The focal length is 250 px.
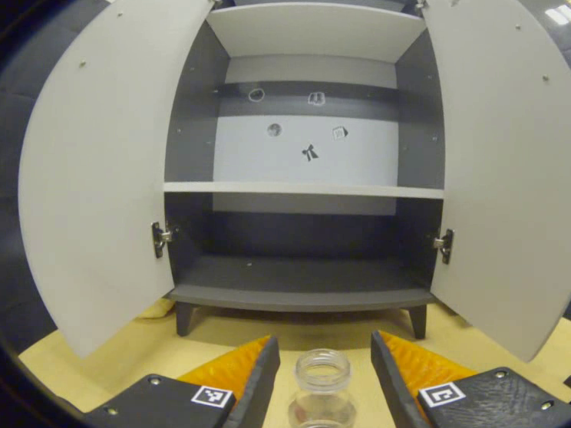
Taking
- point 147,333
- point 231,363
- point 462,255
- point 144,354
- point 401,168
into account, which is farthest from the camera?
point 401,168

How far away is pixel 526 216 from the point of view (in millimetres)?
164

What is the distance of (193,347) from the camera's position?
405 mm

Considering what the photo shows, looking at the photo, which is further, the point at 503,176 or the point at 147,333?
the point at 147,333

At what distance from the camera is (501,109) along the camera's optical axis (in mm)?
185

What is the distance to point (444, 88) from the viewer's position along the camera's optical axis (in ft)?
1.039

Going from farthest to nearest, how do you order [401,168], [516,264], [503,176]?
[401,168]
[503,176]
[516,264]

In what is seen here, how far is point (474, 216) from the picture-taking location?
0.875 feet

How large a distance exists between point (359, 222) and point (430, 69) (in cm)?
47.2

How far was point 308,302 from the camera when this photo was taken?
400mm

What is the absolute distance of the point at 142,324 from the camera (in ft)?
1.536

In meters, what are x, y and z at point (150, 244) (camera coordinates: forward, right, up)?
(0.347, -0.218, -0.053)

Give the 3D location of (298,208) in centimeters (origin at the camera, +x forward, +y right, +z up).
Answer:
(63.8, 3.4, 1.7)

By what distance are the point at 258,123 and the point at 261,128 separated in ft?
0.068

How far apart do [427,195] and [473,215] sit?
0.096 meters

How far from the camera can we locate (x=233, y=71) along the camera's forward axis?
0.620m

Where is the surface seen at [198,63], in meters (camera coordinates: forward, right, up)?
(0.441, -0.219, 0.387)

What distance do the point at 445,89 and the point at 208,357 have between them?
0.716 m

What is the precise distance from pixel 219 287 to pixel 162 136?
0.328m

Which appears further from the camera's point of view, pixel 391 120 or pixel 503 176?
pixel 391 120

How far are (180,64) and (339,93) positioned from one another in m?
0.439

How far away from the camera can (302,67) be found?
598mm

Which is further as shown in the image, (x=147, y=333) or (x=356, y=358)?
(x=147, y=333)
